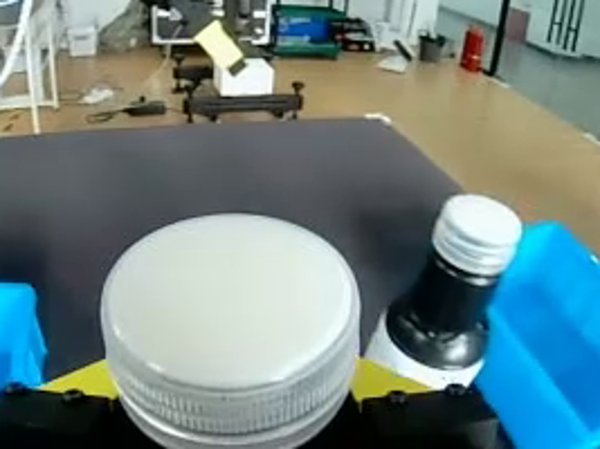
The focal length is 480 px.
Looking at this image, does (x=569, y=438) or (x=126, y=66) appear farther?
(x=126, y=66)

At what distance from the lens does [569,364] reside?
1.260 feet

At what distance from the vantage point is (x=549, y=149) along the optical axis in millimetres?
2927

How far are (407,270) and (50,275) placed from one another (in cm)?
35.8

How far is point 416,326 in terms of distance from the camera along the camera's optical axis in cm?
23.3

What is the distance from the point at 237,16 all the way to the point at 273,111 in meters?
0.568

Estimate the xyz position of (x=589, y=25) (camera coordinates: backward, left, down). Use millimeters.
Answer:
(-3034, -2356, -1505)

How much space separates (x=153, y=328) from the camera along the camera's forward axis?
0.077 m

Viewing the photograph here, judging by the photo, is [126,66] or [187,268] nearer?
[187,268]

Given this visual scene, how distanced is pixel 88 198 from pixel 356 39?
13.644 ft

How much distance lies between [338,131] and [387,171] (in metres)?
0.137

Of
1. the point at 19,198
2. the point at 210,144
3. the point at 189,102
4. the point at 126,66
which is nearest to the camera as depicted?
the point at 19,198

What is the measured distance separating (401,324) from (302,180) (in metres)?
0.396

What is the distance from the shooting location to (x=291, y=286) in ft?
0.290

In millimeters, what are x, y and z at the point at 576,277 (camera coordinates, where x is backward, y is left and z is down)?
(-427, -283, 59)

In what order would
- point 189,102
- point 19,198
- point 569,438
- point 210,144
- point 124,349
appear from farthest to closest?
point 189,102 → point 210,144 → point 19,198 → point 569,438 → point 124,349

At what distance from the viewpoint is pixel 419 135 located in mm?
2831

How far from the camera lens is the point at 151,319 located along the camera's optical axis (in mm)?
79

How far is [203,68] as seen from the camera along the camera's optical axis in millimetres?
2861

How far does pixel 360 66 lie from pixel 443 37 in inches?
42.94

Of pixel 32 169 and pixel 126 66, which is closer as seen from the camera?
pixel 32 169

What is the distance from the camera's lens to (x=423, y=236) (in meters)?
0.544

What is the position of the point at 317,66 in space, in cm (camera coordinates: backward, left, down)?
(-375.3, -16.0, -129.4)
